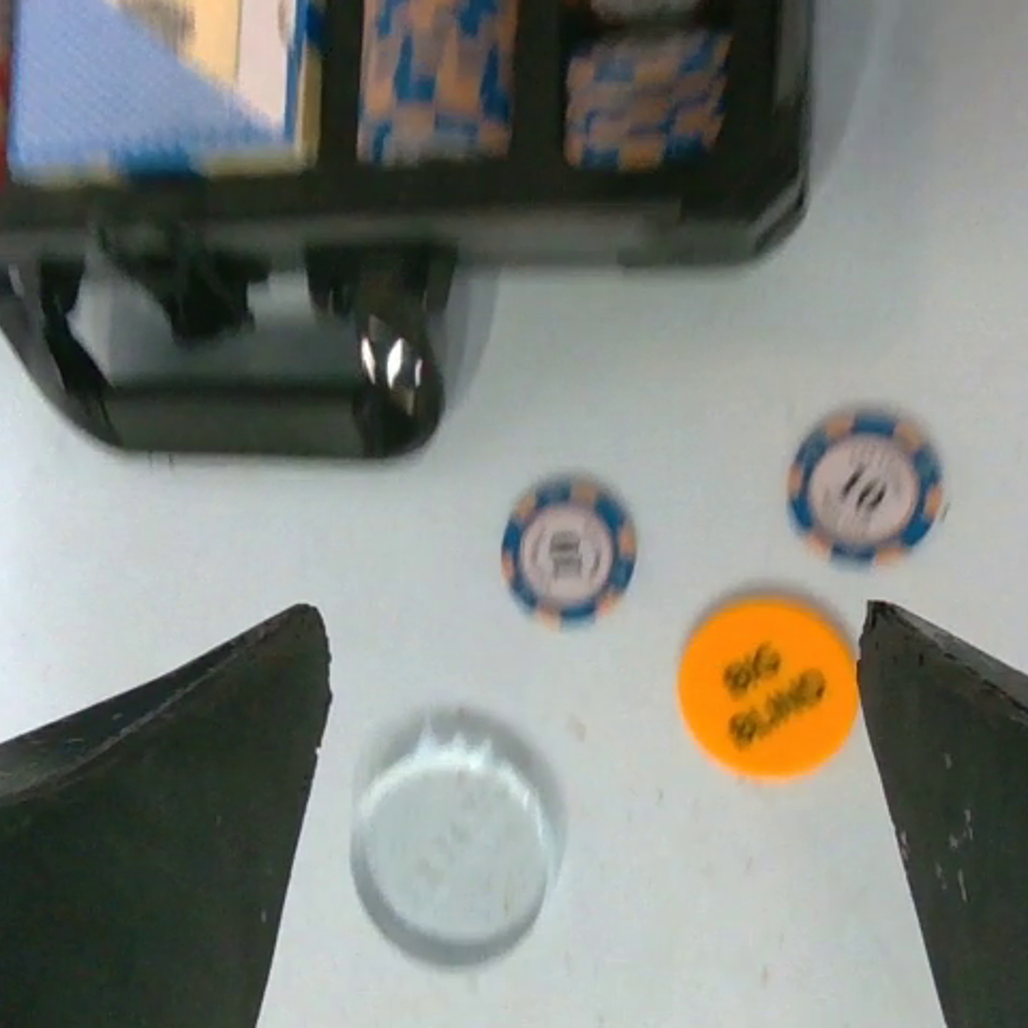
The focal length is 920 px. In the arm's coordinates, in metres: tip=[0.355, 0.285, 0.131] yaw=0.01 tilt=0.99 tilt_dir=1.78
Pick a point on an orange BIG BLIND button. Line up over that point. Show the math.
Orange BIG BLIND button: pixel (765, 686)
Spot straight below the gripper: (710, 606)
Error right in the picture ≈ 0.016 m
Error up in the picture ≈ -0.021 m
Picture right, in the arm's axes = (cos(yaw), sin(yaw)) = (cos(0.01), sin(0.01)) = (1.000, 0.010)
Picture up, in the arm's axes = (-sin(yaw), cos(yaw)) = (-0.010, 1.000)
Move = error right × picture right + error up × picture up = 0.016 × (1.000, 0.010) + (-0.021) × (-0.010, 1.000) = (0.016, -0.021) m
Target = tip + move = (0.355, 0.285) + (0.016, -0.021) = (0.371, 0.264) m
Length of the move = √(0.016² + (-0.021)²) = 0.026 m
Lined up before moving (within 0.02 m)? 0.026 ≥ 0.02, so no
